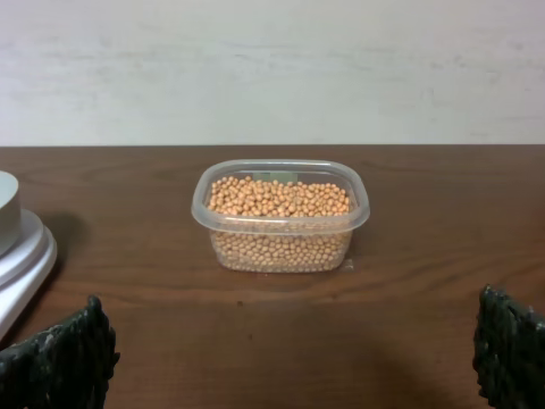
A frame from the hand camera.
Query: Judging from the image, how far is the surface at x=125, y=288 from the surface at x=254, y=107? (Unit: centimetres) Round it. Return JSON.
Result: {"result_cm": 34}
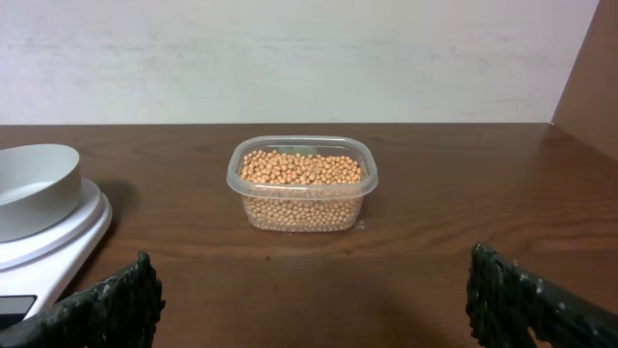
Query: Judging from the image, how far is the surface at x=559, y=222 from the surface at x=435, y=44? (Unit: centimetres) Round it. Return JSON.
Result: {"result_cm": 34}
